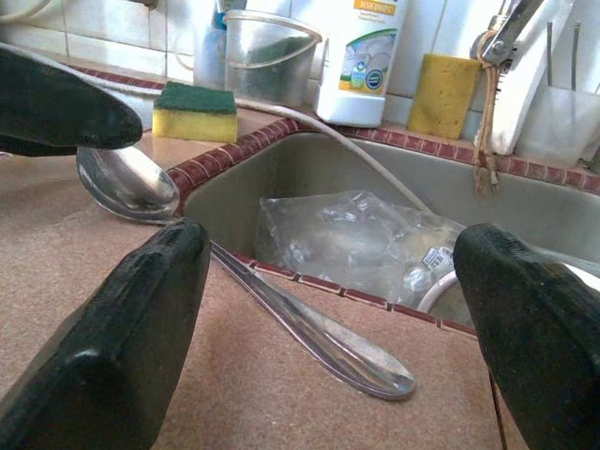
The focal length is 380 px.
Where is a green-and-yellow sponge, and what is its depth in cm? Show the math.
Pixel: (197, 112)
Edges: (153, 107), (236, 118)
Size in the image = √((236 − 153)² + (118 − 107)²) = 84 px
Real size ≈ 6.4 cm
Distance = focal length × real size / size in the image = 380 × 6.4 / 84 = 29.0 cm
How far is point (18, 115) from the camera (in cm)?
13.4
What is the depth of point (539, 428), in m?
0.068
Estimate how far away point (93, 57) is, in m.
0.614
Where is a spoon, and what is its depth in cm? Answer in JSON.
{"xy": [124, 180], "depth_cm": 17.5}
